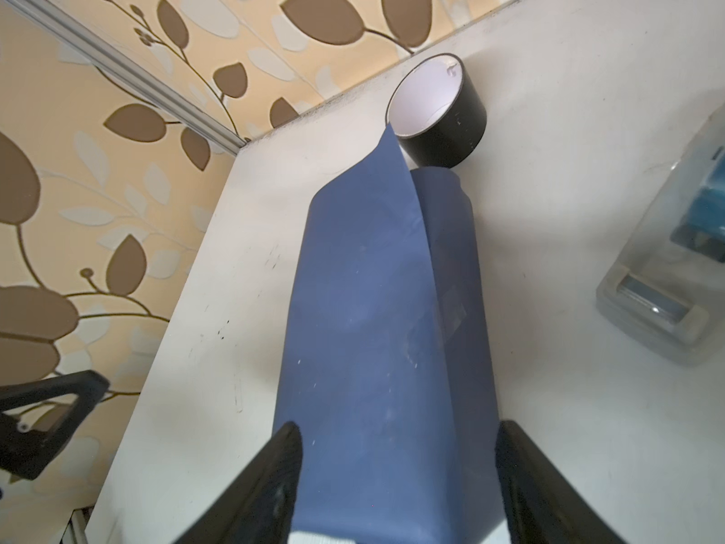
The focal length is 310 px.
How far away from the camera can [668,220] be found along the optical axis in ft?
0.418

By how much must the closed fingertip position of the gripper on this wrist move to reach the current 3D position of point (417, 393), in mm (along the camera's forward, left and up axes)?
(51, -16, -7)

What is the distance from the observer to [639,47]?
194 mm

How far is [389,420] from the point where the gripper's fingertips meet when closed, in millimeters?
59

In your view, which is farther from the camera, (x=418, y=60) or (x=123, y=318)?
(x=123, y=318)

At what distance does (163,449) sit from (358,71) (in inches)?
23.72

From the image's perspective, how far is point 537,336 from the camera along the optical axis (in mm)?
184

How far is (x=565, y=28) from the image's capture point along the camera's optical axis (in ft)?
0.793

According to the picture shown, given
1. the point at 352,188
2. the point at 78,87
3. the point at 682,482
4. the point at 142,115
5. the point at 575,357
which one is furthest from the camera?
the point at 142,115

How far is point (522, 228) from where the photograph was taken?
8.38 inches

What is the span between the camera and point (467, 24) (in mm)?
359

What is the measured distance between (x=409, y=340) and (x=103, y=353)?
705 millimetres

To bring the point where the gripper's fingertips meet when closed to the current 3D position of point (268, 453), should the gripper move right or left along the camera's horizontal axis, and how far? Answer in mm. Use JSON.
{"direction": "left", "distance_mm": 34}

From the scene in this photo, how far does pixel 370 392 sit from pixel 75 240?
688 mm

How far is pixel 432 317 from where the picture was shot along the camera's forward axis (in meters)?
0.155

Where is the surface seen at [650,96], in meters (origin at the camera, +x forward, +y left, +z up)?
(0.179, -0.195, 0.111)

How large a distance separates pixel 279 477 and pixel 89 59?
32.53 inches

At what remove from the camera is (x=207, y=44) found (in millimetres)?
531

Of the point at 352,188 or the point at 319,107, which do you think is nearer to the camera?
the point at 352,188

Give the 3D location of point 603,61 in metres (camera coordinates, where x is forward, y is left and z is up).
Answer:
(0.209, -0.186, 0.152)

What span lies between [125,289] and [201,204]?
0.222m

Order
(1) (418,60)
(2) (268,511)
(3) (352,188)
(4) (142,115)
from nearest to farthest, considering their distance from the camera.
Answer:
1. (2) (268,511)
2. (3) (352,188)
3. (1) (418,60)
4. (4) (142,115)

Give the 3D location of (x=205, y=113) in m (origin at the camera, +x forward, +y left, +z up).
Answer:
(0.713, 0.341, 0.331)

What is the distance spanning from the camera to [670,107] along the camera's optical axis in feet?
0.557

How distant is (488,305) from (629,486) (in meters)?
0.114

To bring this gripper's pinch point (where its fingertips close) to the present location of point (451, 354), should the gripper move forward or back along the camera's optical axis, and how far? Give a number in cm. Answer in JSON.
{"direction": "forward", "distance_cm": 5.6}

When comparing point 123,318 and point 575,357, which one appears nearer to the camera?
point 575,357
